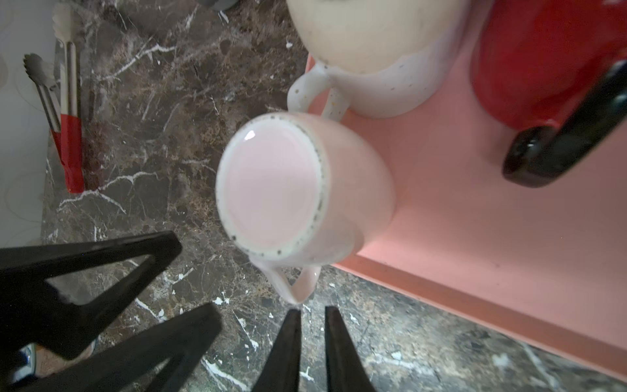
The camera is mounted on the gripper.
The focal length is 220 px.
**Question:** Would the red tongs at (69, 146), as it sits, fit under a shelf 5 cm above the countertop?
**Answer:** yes

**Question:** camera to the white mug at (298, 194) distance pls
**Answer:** 7.7 cm

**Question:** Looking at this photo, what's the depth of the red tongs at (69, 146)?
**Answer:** 35.6 cm

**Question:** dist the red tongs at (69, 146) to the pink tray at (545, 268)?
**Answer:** 59.0 cm

